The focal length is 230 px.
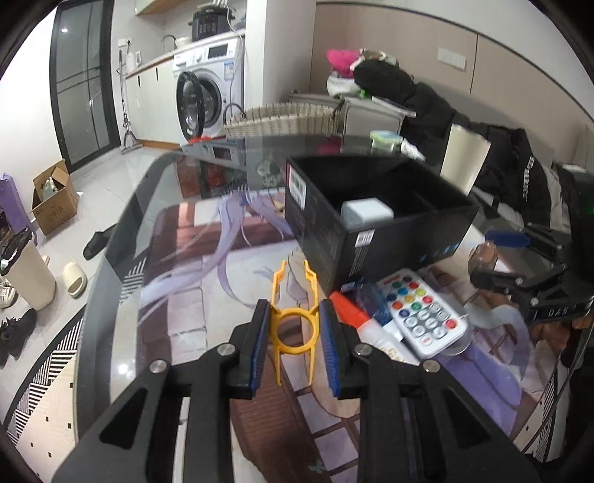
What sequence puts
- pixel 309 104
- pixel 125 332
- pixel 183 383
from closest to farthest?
1. pixel 183 383
2. pixel 125 332
3. pixel 309 104

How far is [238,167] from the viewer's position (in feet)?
1.21

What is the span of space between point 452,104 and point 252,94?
44.58 inches

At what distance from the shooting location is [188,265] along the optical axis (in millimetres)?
199

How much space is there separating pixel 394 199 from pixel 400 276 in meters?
0.15

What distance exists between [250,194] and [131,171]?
5.915 ft

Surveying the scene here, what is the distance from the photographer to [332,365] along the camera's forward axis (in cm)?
7.6

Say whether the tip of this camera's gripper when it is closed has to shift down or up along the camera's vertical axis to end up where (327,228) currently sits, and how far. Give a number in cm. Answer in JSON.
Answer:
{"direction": "up", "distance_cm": 4.7}

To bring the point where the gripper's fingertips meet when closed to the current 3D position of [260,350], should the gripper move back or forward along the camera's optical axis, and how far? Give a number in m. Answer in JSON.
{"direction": "back", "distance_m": 0.045}

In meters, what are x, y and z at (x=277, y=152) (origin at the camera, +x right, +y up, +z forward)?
(-0.037, 0.191, 0.430)

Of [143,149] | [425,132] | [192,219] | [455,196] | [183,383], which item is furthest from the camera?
[143,149]

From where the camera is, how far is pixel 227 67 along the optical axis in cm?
88.8

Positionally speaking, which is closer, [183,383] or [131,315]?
[183,383]

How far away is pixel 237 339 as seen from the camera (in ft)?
0.29

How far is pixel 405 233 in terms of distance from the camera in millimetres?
155

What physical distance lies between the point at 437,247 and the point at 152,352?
0.872 ft

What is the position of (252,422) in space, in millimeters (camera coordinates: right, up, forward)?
(-26, -108, 108)

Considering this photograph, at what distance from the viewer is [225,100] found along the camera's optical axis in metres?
1.03

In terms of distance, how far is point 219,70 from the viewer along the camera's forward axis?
0.91 metres

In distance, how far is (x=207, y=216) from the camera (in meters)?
0.26

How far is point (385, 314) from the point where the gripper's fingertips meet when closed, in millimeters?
70

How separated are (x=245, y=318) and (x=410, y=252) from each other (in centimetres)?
14.5

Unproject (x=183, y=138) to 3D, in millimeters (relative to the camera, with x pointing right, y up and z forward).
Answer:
(-907, 880, 1529)

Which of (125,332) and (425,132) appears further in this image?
(425,132)

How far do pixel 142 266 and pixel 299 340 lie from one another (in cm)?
17.0

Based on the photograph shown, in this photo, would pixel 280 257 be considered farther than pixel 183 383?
Yes

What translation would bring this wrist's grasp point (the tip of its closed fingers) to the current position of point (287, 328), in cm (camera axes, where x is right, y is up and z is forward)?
(-0.5, -2.6, 3.1)
